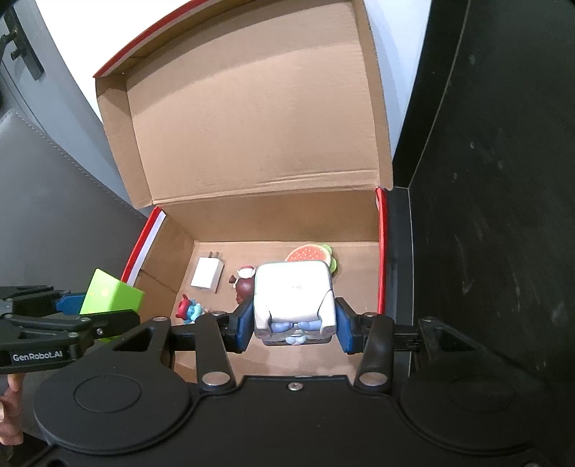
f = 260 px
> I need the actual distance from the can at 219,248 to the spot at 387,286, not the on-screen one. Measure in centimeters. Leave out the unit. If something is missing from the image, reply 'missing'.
missing
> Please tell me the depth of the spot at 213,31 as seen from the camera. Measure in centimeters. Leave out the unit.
21.2
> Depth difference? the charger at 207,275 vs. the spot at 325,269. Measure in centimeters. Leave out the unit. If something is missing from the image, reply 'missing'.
23.4
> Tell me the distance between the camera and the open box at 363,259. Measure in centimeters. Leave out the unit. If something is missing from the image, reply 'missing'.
33.0
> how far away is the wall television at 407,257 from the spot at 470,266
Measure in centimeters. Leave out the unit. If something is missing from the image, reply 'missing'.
missing
